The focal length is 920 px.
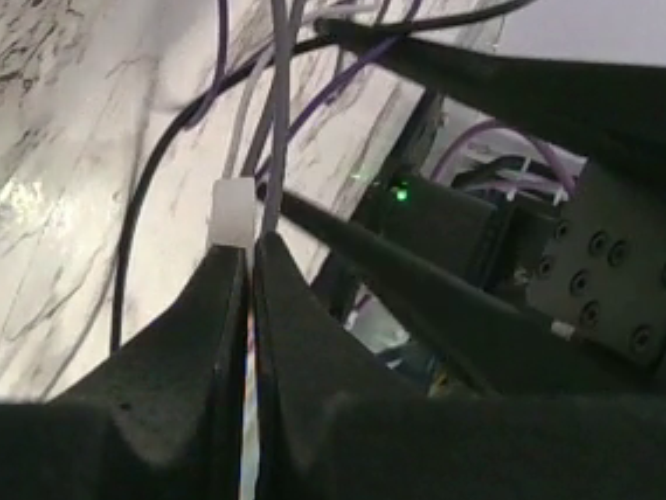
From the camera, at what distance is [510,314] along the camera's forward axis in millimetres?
181

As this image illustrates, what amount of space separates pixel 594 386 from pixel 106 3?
11.7 centimetres

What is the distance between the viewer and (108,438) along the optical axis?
0.125 feet

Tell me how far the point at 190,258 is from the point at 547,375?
0.134 meters

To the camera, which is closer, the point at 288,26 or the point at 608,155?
the point at 608,155

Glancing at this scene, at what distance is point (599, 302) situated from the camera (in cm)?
21.2

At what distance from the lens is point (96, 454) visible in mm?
36

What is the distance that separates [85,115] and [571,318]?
11.8 cm

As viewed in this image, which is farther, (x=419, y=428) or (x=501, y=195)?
(x=501, y=195)

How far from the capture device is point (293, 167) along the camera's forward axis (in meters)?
0.343

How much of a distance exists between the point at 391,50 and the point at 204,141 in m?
0.078

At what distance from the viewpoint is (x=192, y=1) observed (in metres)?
0.210

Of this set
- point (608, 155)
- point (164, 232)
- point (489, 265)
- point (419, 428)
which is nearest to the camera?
point (419, 428)

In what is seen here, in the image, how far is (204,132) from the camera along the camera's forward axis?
9.87 inches

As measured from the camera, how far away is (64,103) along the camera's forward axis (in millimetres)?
177

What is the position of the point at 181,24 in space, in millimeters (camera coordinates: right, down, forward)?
(-36, -53, 210)

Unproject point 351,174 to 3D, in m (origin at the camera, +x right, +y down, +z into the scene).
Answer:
(0.009, -0.038, 0.448)

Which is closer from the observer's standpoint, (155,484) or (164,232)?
(155,484)

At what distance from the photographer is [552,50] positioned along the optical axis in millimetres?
774

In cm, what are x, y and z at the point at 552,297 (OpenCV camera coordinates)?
(5.2, 1.1, 22.5)

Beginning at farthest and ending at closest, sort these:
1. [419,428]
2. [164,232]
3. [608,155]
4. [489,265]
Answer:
[489,265]
[164,232]
[608,155]
[419,428]

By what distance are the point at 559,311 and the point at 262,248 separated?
0.110 meters
